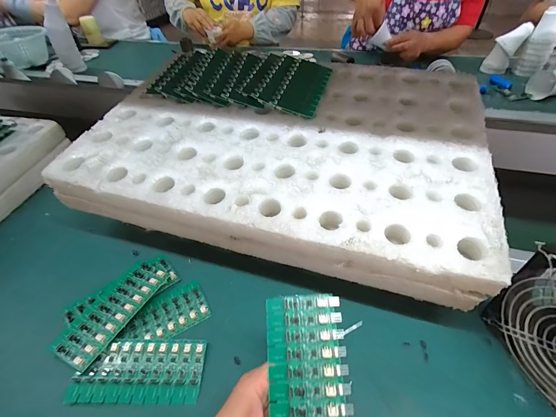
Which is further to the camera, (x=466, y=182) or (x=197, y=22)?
(x=197, y=22)

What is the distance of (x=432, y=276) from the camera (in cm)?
28.9

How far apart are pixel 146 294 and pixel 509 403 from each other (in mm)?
421

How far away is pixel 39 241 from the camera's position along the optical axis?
49.3 cm

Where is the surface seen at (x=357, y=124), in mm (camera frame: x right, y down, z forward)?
(114, -121, 424)

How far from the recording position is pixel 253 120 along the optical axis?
447mm

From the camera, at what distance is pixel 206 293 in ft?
1.31

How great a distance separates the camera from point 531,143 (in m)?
0.54

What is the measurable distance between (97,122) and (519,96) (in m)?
0.96

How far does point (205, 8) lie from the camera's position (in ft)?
3.93

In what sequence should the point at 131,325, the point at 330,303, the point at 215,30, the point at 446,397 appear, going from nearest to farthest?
the point at 330,303 → the point at 446,397 → the point at 131,325 → the point at 215,30

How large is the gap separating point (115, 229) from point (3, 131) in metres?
0.33

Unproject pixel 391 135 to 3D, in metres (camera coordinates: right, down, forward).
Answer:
(0.154, -0.100, 0.401)

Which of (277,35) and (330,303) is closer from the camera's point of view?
(330,303)

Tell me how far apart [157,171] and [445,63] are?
810mm

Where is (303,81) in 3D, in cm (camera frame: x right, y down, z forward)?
(4.1, -20.4, 47.5)

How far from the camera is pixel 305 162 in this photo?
38.1 cm

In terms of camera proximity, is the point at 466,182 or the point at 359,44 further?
the point at 359,44

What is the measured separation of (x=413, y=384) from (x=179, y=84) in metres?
0.53

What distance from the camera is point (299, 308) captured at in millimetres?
274

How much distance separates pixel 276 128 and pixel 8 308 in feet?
1.60

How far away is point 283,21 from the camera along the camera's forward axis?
1.16 metres

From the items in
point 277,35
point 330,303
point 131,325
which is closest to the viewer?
point 330,303
